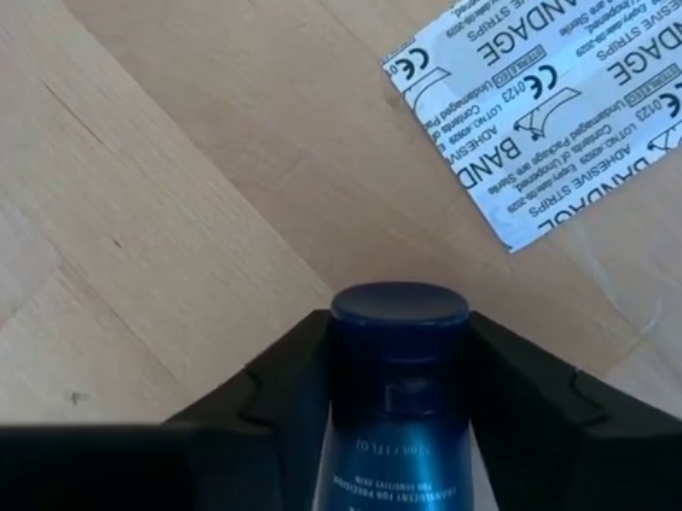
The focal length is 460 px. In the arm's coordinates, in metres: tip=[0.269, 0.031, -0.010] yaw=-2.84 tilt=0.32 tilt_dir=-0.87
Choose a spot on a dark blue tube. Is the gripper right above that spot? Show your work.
Dark blue tube: pixel (399, 372)
Where the gripper would land: (400, 331)
Error right in the picture: about 0.000 m
Error up in the picture: about -0.002 m
Picture right, in the arm's axes = (cos(yaw), sin(yaw)) = (cos(-2.84), sin(-2.84)) = (-0.955, -0.297)
Picture up, in the arm's axes = (-sin(yaw), cos(yaw)) = (0.297, -0.955)
Move = error right * picture right + error up * picture up = 0.000 * (-0.955, -0.297) + (-0.002) * (0.297, -0.955) = (-0.001, 0.002) m
Target = tip + move = (0.269, 0.031) + (-0.001, 0.002) = (0.268, 0.033) m
Distance to move = sqrt((-0.001)^2 + 0.002^2) = 0.002 m
Lined up (within 0.02 m)? 0.002 < 0.02, so yes
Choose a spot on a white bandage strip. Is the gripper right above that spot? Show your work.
White bandage strip: pixel (571, 98)
Where the gripper would land: (400, 331)
Error right in the picture: about 0.039 m
Error up in the picture: about 0.055 m
Picture right, in the arm's axes = (cos(yaw), sin(yaw)) = (cos(-2.84), sin(-2.84)) = (-0.955, -0.297)
Picture up, in the arm's axes = (-sin(yaw), cos(yaw)) = (0.297, -0.955)
Move = error right * picture right + error up * picture up = 0.039 * (-0.955, -0.297) + 0.055 * (0.297, -0.955) = (-0.021, -0.064) m
Target = tip + move = (0.269, 0.031) + (-0.021, -0.064) = (0.248, -0.033) m
Distance to move = sqrt((-0.021)^2 + (-0.064)^2) = 0.067 m
Lined up (within 0.02 m)? 0.067 >= 0.02, so no
